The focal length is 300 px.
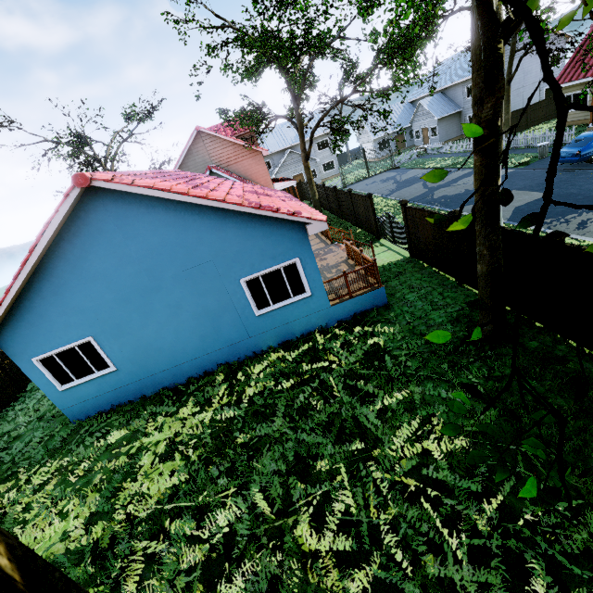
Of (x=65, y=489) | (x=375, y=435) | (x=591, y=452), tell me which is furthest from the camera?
(x=65, y=489)

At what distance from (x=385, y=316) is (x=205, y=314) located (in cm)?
604

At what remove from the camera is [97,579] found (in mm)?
5664

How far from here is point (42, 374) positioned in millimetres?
9617

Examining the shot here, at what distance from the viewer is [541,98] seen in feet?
112

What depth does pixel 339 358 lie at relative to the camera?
29.4 feet

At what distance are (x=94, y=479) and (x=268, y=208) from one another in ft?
29.1

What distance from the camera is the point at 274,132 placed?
145 ft

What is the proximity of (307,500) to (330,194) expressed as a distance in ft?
71.3

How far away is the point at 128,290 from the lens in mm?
8992

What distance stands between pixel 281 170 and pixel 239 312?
35.6 meters

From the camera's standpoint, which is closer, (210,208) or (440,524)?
(440,524)

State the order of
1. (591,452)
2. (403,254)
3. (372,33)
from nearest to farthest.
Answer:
(591,452), (372,33), (403,254)

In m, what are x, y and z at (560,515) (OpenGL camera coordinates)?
(3.97, -3.30, -4.47)

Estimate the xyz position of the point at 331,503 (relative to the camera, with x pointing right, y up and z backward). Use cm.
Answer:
(68, -404, -579)

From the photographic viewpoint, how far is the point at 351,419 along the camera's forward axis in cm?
695

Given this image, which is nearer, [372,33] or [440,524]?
[440,524]

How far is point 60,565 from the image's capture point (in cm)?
623

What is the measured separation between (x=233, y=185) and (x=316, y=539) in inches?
493

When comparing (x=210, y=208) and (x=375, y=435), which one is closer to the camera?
(x=375, y=435)

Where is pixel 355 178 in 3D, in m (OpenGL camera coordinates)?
(7.76, 15.59, -39.12)

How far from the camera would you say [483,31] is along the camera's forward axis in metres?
4.45

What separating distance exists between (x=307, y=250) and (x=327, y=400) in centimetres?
453
